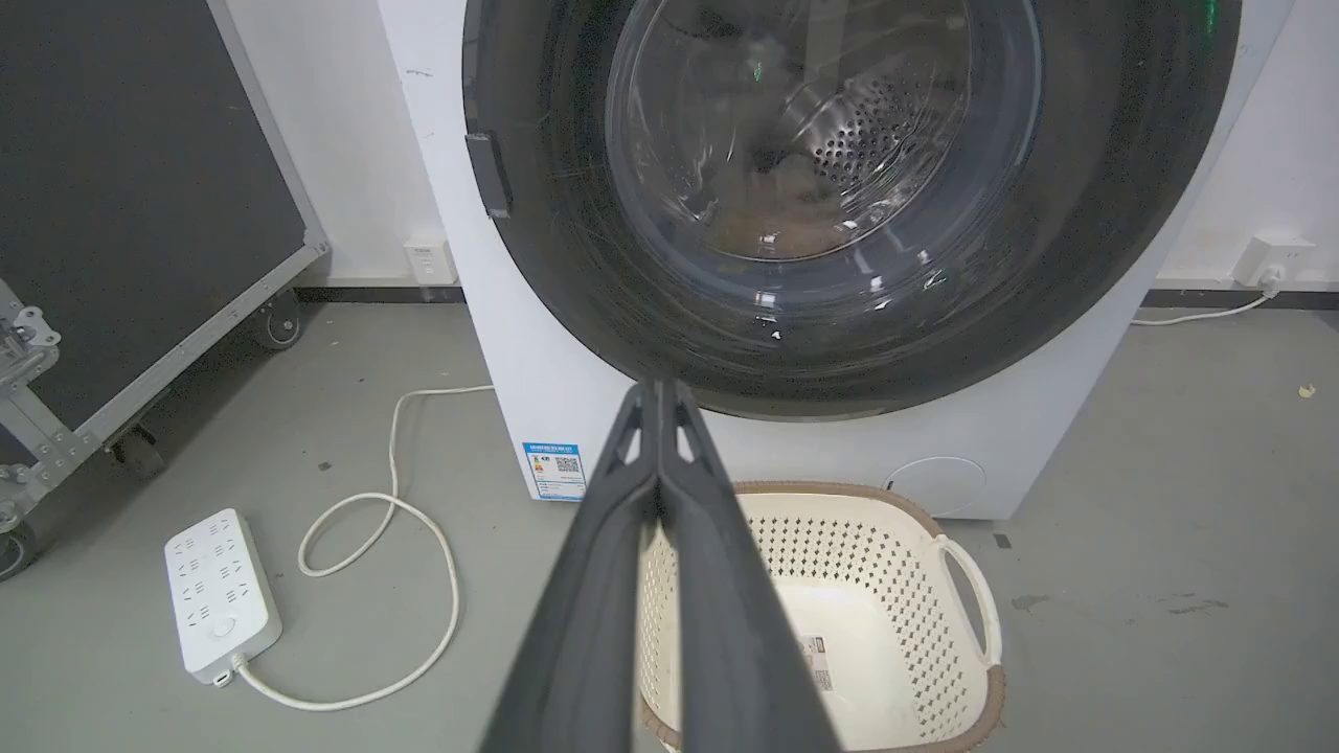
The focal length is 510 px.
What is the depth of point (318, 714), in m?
0.517
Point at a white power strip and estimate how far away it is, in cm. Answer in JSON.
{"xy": [230, 623], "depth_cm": 56.8}
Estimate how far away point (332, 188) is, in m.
1.025
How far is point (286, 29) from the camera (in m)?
0.843
